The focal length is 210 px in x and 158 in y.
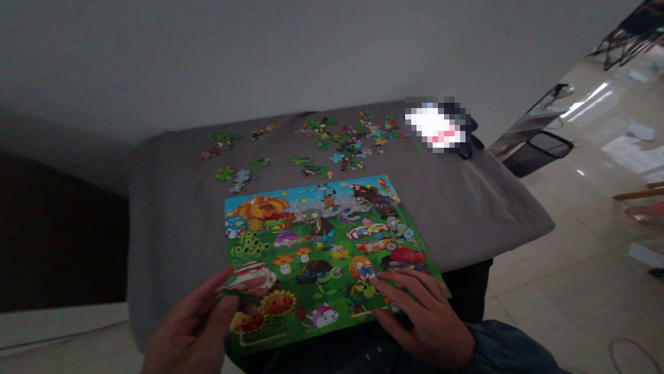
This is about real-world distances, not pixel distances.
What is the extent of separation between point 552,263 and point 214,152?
1548 mm

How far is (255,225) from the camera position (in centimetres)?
37.0

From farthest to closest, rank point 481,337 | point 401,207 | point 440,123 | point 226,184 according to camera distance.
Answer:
point 440,123, point 226,184, point 401,207, point 481,337

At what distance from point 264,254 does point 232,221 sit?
94mm

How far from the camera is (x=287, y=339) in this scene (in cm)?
25.5

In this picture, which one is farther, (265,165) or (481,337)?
(265,165)

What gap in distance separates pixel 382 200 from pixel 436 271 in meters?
0.178

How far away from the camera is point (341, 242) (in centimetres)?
33.9

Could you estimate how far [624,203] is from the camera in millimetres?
1154

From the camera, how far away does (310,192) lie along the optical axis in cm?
41.1

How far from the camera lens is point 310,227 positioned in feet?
1.192

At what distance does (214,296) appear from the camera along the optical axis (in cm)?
20.7

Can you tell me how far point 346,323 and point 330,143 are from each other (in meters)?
0.431

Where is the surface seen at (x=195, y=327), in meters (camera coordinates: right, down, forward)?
(-0.123, 0.170, 0.197)

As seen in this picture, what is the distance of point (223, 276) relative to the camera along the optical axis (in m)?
0.212

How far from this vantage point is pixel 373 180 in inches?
16.53

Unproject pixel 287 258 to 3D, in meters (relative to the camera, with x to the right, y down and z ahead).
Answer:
(-0.066, 0.146, 0.327)

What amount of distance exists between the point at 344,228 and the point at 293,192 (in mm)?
133

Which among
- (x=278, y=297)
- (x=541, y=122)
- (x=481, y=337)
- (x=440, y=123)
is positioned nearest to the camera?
(x=481, y=337)

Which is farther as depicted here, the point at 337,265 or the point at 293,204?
the point at 293,204

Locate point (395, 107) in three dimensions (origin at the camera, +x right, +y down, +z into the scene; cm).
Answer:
(16.0, -26.2, 55.4)

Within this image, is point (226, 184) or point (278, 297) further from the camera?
point (226, 184)

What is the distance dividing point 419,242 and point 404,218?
62mm
